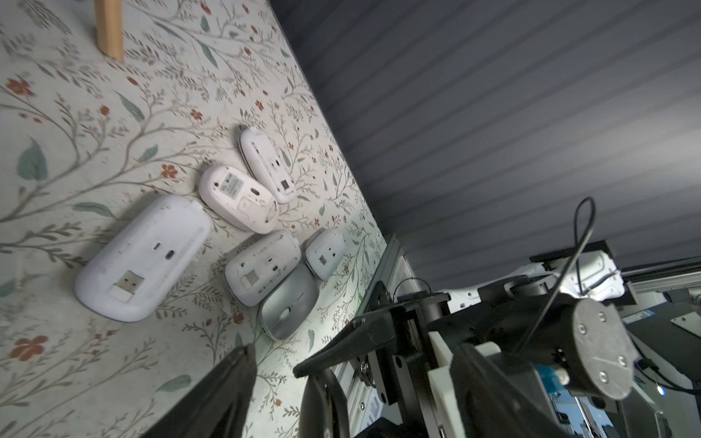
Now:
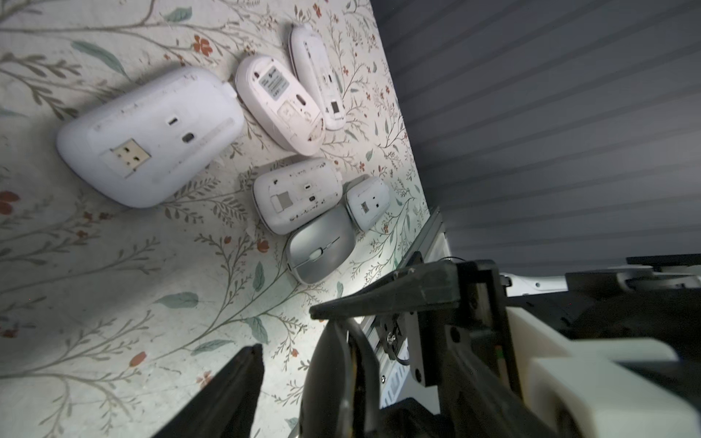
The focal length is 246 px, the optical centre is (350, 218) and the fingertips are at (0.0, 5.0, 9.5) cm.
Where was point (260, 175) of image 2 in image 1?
[229, 261]
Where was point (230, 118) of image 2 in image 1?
[200, 227]
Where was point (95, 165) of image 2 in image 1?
[104, 299]
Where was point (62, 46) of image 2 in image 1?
[66, 212]
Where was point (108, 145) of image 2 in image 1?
[112, 281]
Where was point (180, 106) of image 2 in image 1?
[161, 232]
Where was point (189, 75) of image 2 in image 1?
[164, 206]
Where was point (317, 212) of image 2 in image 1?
[280, 278]
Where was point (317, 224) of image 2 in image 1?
[282, 288]
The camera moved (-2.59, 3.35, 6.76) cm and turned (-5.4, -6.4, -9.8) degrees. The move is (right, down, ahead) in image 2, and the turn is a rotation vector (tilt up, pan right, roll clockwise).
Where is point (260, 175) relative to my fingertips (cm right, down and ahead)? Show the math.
Match in image 1: (229, 261)
Lens distortion: small, but non-square pixels can throw off triangulation
Depth by eye ≈ 21.6 cm
Right of the camera ≈ -7.8 cm
Down from the camera ≈ -3.6 cm
From the fingertips = (right, down, depth) − fingertips = (-7.8, -3.6, 21.6) − (0.0, 5.0, 9.5) = (-7.8, -8.6, 12.1) cm
Between the fingers? no
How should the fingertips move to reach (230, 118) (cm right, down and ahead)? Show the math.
Match in image 1: (200, 227)
Lens distortion: small, but non-square pixels can throw off triangulation
Depth by eye ≈ 18.6 cm
Right of the camera ≈ -9.1 cm
Down from the camera ≈ -7.1 cm
From the fingertips = (right, down, depth) − fingertips = (-9.1, -7.1, 18.6) − (0.0, 5.0, 9.5) = (-9.1, -12.1, 9.1) cm
Between the fingers? no
